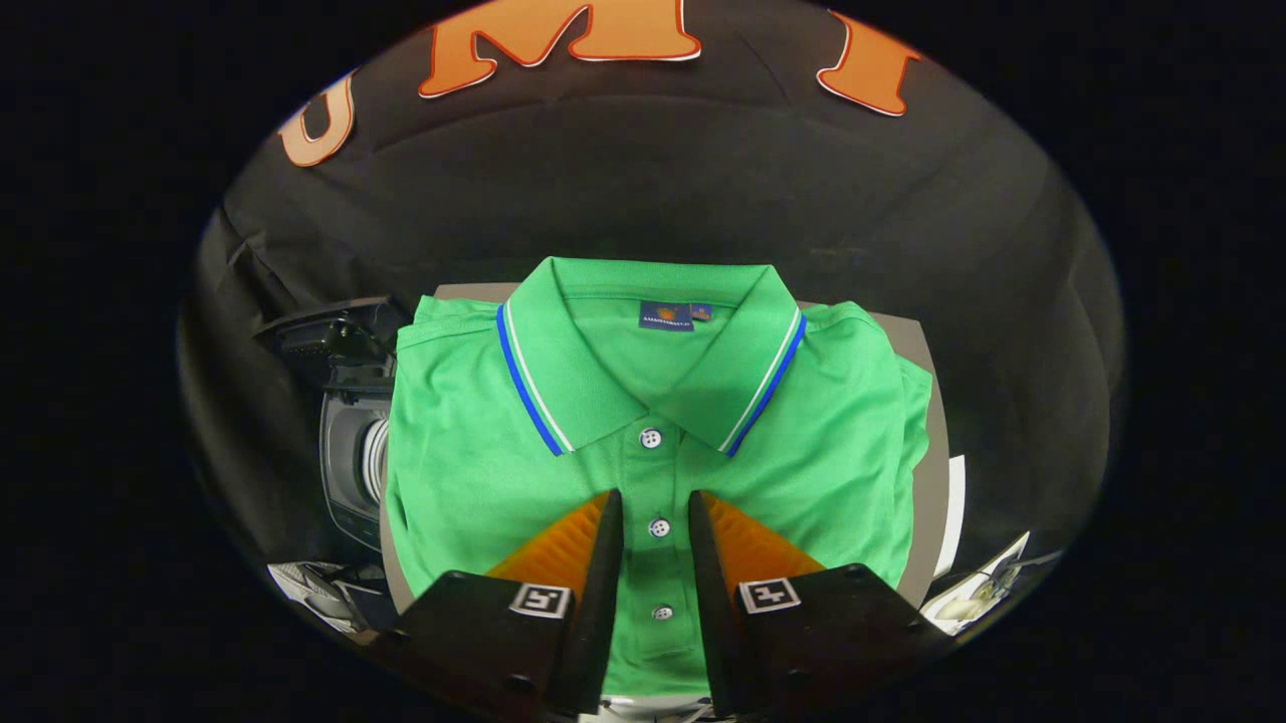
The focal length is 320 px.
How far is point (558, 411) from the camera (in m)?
0.136
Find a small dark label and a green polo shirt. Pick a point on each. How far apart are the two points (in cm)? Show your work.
Small dark label: at (667, 317), depth ≈ 16.7 cm
Green polo shirt: at (569, 398), depth ≈ 13.9 cm
Offset in the image plane ≈ 6.3 cm
Depth offset = 16.7 - 13.9 = 2.8 cm
Total distance = sqrt(offset in the image plane^2 + depth offset^2) = sqrt(6.3^2 + 2.8^2) = 6.9 cm
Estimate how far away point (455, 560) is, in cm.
9.6
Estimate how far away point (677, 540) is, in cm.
11.6
